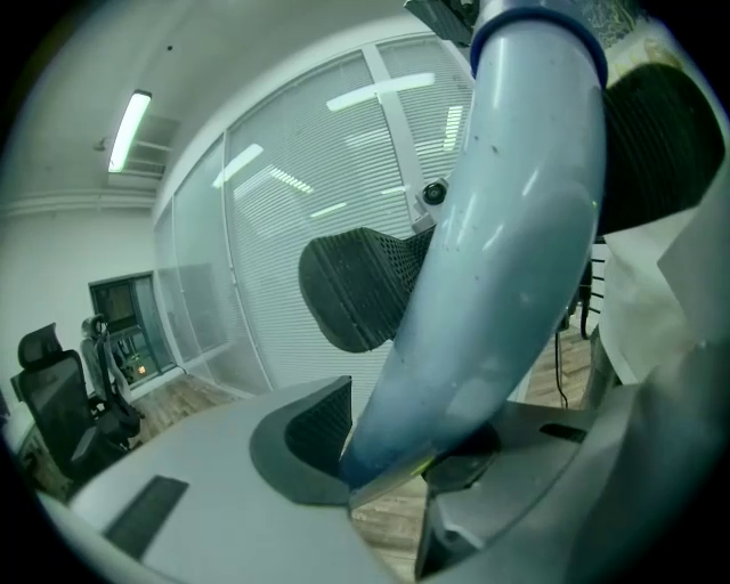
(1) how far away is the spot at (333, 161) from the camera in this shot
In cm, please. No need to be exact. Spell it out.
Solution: seventy-four centimetres
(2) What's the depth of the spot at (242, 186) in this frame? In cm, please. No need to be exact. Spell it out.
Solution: ninety-two centimetres
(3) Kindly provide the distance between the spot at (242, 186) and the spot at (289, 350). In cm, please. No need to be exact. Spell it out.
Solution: one hundred nineteen centimetres
